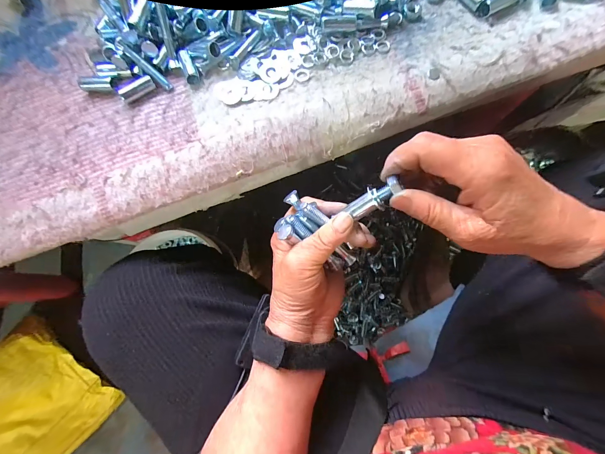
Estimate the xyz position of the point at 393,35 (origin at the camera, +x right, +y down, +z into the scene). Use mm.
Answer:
(91, -192, 275)

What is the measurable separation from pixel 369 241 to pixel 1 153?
1.154 feet

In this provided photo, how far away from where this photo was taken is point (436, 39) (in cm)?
27.1

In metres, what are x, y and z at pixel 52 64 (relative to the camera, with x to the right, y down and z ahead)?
(-0.254, -0.165, 0.279)

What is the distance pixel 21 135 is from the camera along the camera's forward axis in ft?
0.85

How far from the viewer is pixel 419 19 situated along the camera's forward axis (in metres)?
0.28

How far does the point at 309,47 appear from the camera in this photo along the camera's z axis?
0.27 m

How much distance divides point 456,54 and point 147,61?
11.56 inches

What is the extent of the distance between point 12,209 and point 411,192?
1.094ft

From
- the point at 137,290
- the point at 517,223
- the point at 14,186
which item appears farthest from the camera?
the point at 137,290

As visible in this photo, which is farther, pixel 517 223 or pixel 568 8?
pixel 568 8

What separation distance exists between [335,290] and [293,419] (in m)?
0.11

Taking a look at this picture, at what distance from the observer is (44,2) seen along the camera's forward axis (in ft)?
0.96

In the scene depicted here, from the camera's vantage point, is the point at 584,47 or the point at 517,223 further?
the point at 584,47

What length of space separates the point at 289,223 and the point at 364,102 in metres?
0.14

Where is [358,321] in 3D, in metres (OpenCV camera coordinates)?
(0.133, 0.222, 0.647)

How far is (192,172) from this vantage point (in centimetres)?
24.4

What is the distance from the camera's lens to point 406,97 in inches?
10.04

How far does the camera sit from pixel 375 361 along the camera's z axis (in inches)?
15.03

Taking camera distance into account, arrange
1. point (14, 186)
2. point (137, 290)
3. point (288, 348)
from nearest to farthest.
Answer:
point (288, 348)
point (14, 186)
point (137, 290)

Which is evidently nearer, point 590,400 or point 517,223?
point 517,223

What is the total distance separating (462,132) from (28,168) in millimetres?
678

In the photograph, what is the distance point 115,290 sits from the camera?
0.934 ft
